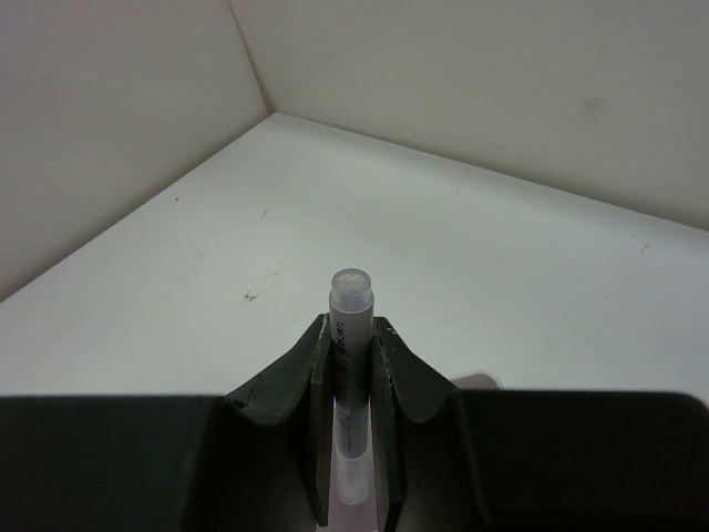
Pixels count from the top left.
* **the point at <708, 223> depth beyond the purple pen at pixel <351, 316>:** 27 centimeters
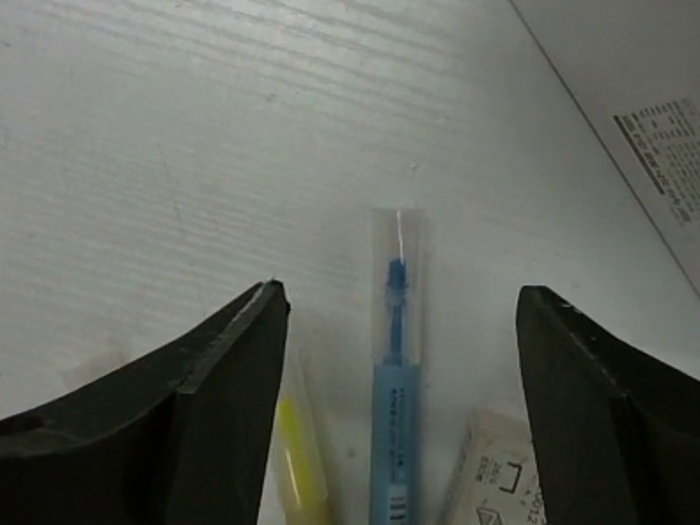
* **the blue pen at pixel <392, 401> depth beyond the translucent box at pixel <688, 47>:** 7 centimeters
